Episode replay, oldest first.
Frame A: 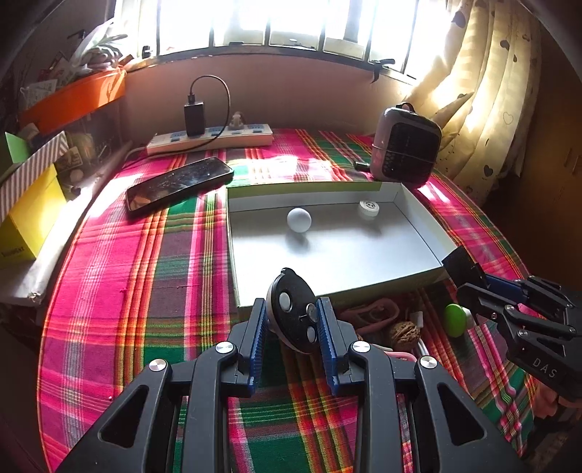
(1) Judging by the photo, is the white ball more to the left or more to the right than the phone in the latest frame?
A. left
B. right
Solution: B
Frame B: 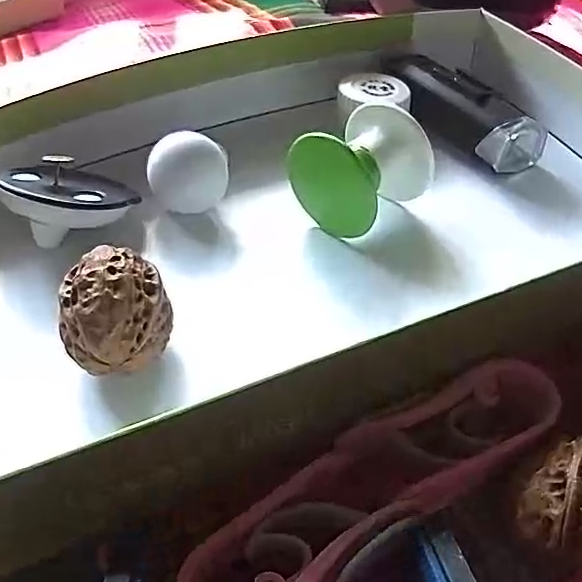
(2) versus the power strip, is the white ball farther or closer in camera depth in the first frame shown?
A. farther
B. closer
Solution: B
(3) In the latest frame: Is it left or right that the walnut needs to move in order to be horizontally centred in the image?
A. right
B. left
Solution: A
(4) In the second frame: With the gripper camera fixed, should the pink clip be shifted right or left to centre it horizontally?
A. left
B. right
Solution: A
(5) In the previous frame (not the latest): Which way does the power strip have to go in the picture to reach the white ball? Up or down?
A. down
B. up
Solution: A
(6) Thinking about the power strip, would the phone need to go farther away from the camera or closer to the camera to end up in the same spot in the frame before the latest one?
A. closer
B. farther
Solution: B
